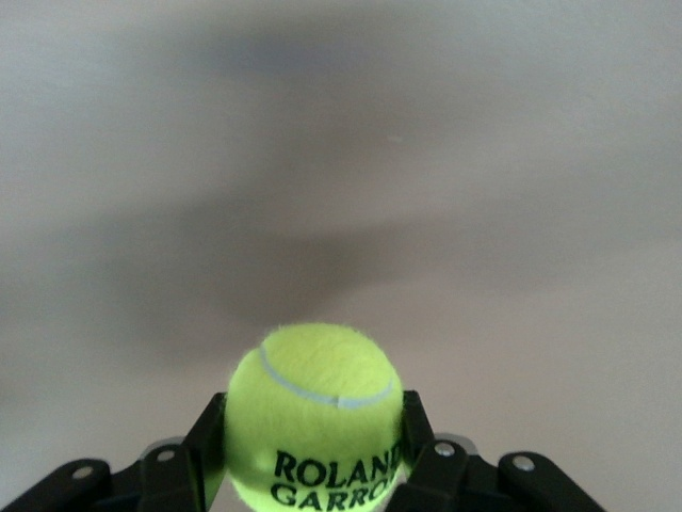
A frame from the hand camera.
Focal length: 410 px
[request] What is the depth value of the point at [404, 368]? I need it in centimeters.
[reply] About 29.6cm.
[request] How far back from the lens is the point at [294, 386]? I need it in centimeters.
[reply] About 12.9cm.
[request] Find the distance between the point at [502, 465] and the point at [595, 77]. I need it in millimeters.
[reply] About 178mm.
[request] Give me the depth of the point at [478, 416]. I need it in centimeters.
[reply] About 31.7cm.
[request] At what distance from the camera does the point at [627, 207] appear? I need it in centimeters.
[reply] About 22.1cm.
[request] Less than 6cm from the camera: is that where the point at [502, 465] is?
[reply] No.
